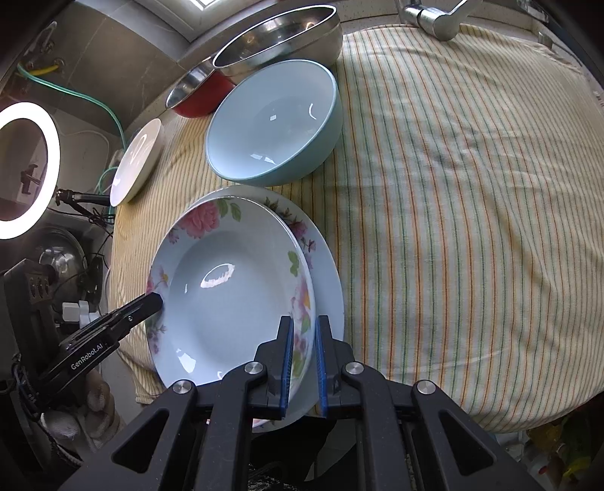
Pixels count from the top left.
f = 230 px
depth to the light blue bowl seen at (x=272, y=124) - 16.4 cm.
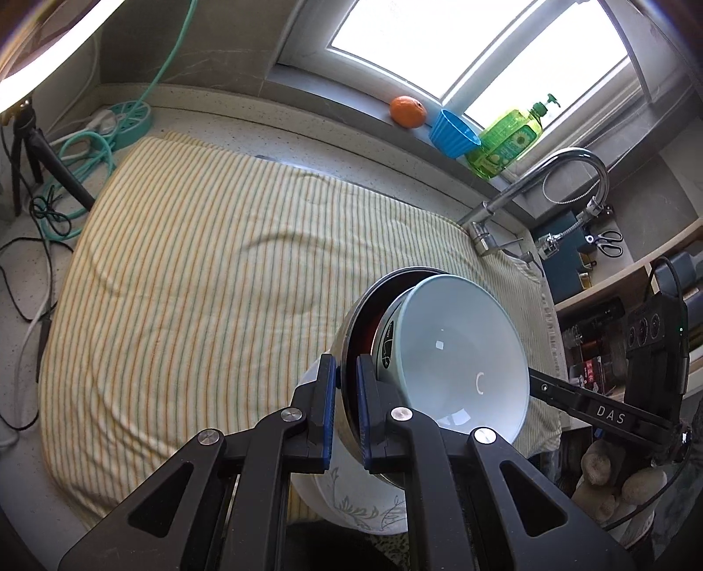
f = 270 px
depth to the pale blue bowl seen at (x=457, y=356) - 15.8 cm.
